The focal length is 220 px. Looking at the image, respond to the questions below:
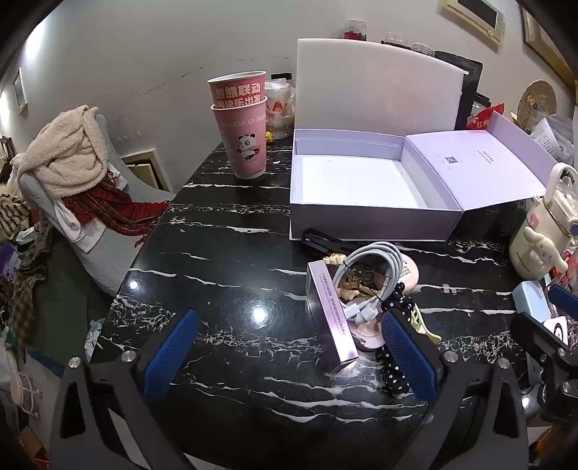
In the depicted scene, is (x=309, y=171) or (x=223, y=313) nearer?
(x=223, y=313)

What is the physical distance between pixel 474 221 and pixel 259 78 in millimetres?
406

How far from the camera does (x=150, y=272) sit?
24.6 centimetres

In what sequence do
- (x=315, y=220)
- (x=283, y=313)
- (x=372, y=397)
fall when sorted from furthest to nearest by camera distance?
(x=315, y=220) > (x=283, y=313) > (x=372, y=397)

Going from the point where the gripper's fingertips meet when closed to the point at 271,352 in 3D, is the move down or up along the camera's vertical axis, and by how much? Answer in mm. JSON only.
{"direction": "down", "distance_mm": 63}

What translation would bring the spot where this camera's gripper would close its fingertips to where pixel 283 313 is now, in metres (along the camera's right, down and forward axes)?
(-0.004, 0.033, 0.079)

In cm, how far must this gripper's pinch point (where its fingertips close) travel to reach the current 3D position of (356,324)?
8.2

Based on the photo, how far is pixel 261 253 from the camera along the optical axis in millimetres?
259

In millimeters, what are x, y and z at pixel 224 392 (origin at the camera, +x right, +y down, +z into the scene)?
(-57, 131, 160)

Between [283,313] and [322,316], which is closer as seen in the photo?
[322,316]

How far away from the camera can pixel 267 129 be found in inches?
17.53

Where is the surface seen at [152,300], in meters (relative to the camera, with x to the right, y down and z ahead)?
(-0.159, 0.066, 0.220)

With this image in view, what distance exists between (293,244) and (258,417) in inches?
7.57

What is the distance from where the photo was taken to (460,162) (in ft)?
0.84

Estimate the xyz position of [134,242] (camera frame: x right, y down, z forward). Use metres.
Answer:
(-0.551, -0.010, 0.657)

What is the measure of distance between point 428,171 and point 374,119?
0.526ft

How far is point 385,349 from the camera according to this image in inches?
6.51

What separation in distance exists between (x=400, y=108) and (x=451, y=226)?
258 mm

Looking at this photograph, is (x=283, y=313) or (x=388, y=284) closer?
(x=388, y=284)

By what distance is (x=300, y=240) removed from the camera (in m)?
0.27

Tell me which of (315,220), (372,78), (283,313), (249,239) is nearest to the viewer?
(283,313)

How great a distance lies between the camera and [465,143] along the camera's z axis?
0.28 metres

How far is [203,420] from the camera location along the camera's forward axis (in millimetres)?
140

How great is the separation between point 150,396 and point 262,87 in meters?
0.34

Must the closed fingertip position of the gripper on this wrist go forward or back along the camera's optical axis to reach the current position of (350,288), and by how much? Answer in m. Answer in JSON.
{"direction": "forward", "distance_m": 0.061}

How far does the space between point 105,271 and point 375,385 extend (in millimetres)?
786

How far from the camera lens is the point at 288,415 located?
0.15 m
